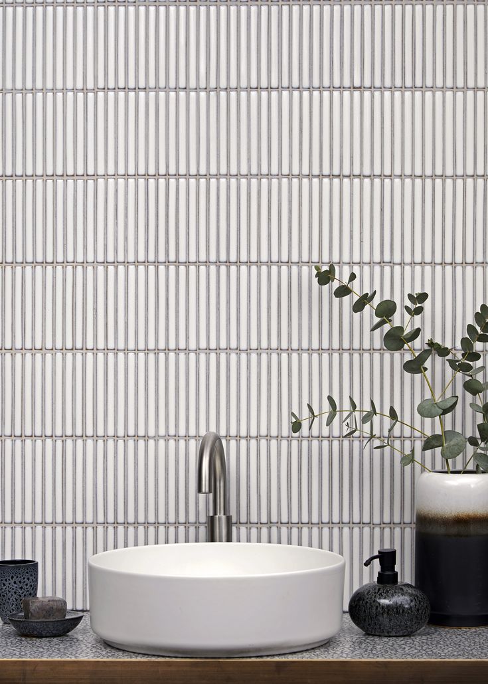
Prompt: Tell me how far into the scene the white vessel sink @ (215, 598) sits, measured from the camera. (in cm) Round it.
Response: I'd say 176 centimetres.

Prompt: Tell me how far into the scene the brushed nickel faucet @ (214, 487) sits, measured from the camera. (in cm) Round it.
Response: I'd say 206 centimetres.

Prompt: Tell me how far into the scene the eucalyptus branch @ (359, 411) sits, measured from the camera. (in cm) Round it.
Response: I'd say 214 centimetres.

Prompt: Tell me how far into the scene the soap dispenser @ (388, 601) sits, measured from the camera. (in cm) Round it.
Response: I'd say 187 centimetres.

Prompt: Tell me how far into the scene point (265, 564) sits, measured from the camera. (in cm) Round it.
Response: I'd say 203 centimetres.

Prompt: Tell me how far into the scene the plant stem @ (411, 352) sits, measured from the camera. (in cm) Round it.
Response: I'd say 211 centimetres.

